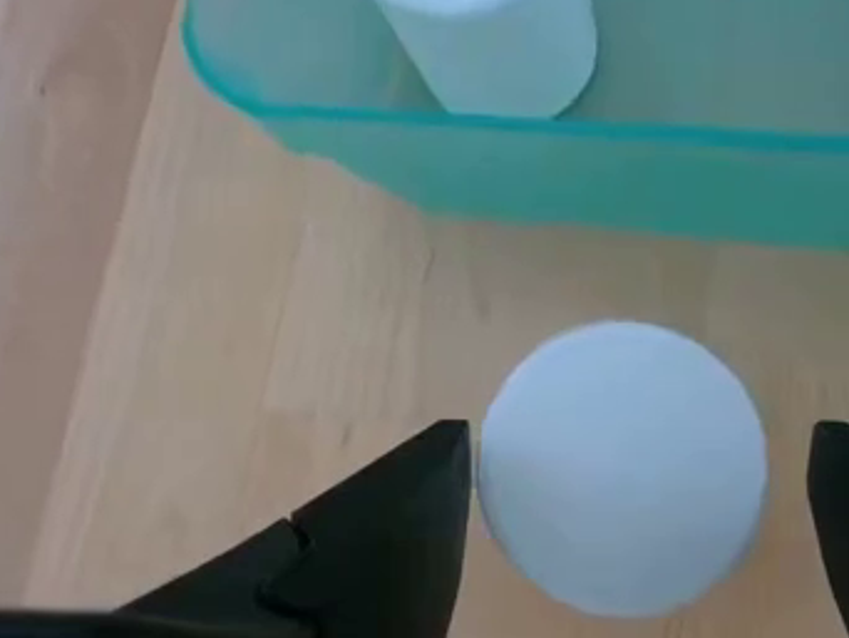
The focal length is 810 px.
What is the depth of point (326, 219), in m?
0.188
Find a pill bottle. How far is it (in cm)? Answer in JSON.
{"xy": [621, 467], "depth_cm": 10.0}
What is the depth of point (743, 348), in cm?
16.9
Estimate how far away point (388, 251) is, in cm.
18.5
